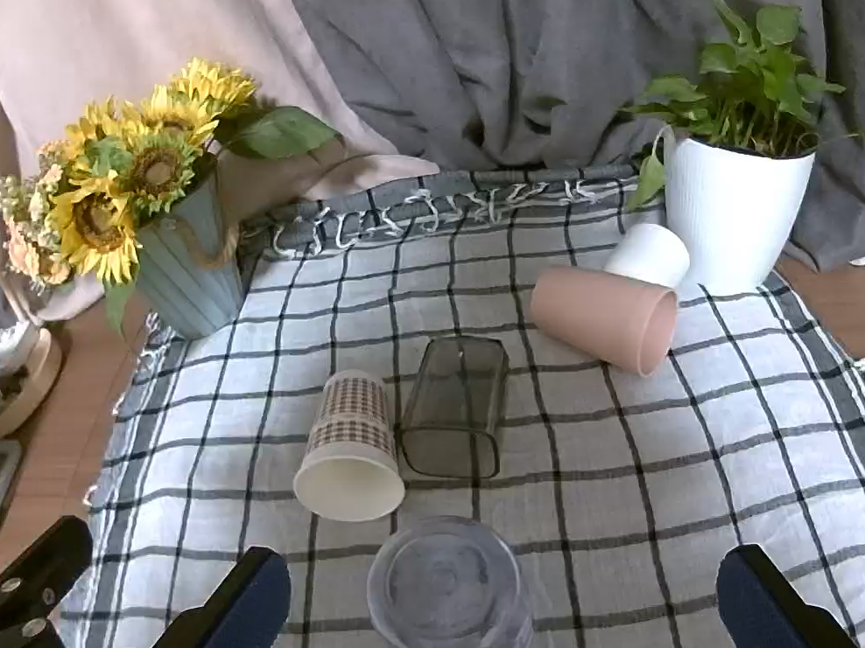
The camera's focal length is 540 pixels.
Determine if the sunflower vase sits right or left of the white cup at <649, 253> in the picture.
Left
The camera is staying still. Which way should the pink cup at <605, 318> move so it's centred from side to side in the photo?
Left
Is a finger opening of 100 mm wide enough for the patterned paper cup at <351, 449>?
Yes
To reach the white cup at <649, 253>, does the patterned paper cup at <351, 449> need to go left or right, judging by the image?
Right
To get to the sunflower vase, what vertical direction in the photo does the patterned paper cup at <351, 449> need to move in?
Up
